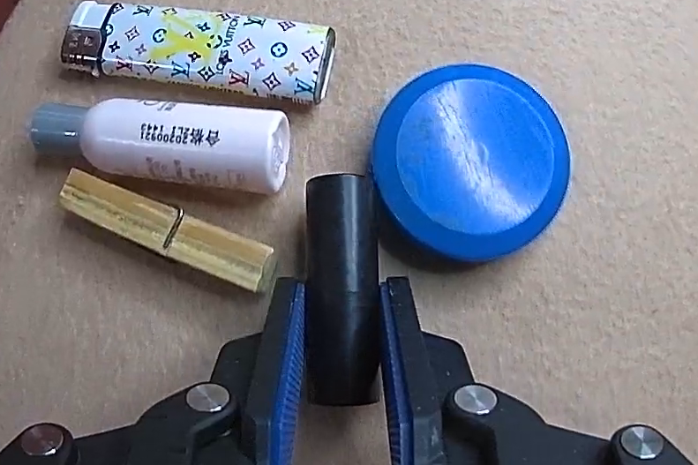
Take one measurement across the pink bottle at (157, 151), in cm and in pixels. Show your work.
True size ≈ 1.9 cm
Edge pixels: (155, 179), (163, 101)
Apparent size = √((163 − 155)² + (179 − 101)²) = 78 px
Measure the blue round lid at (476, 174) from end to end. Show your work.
True size ≈ 4.8 cm
Edge pixels: (425, 72), (515, 251)
Apparent size = √((515 − 425)² + (251 − 72)²) = 200 px
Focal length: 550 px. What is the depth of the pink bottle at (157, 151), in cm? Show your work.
Depth = focal length × true size ÷ apparent size = 550 × 1.9 ÷ 78 = 13.4 cm
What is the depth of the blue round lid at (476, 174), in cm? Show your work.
Depth = focal length × true size ÷ apparent size = 550 × 4.8 ÷ 200 = 13.2 cm
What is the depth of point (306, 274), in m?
0.132
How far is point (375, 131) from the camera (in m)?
0.142
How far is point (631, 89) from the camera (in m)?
0.143
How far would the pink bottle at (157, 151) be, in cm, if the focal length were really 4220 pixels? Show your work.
Depth = focal length × true size ÷ apparent size = 4220 × 1.9 ÷ 78 = 102.8 cm
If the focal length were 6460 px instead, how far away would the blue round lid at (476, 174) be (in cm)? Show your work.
Depth = focal length × true size ÷ apparent size = 6460 × 4.8 ÷ 200 = 155.0 cm
